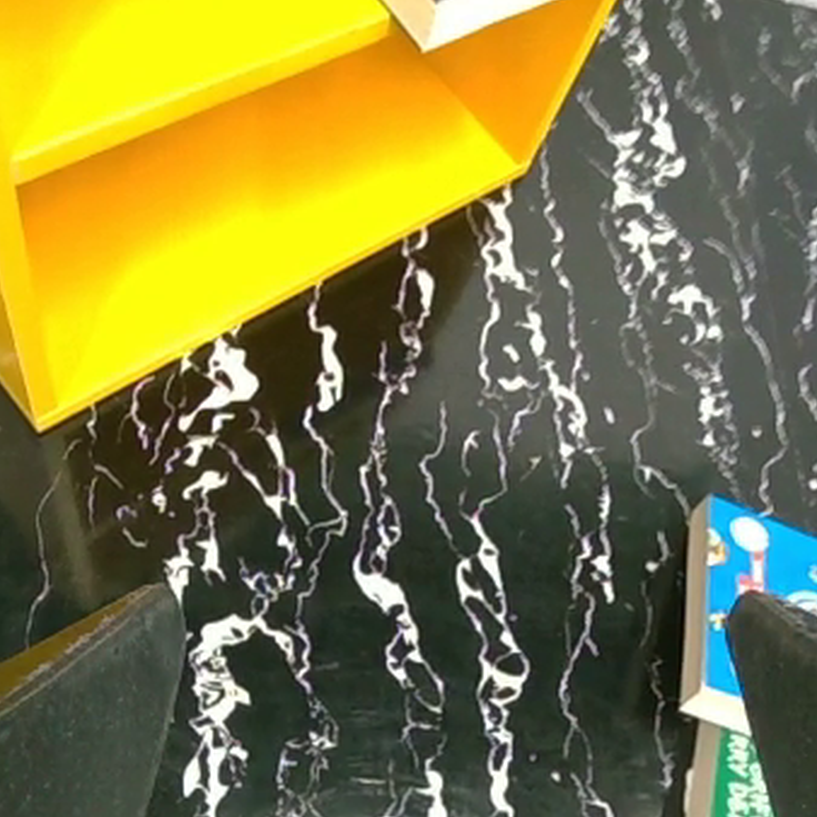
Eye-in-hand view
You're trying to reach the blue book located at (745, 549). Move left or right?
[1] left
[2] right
[2]
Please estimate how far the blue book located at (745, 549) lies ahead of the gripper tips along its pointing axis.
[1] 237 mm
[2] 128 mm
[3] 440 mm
[1]
